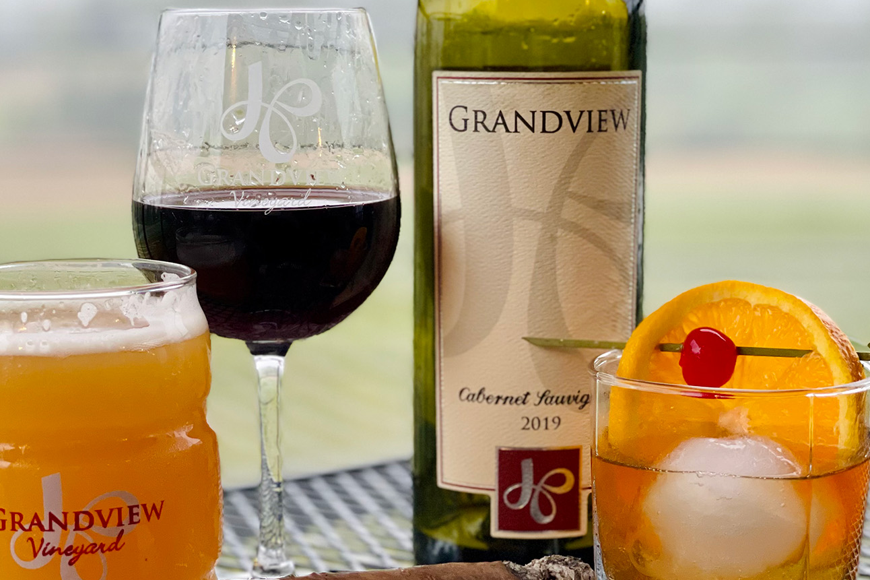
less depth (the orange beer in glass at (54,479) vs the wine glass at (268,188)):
The orange beer in glass.
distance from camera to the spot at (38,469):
51 centimeters.
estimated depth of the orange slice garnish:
53 centimeters.
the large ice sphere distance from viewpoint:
53 centimeters.
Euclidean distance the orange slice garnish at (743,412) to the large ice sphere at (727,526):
3 centimeters.
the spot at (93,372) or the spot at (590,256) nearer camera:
The spot at (93,372).
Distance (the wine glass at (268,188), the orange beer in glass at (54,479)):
14 centimeters.
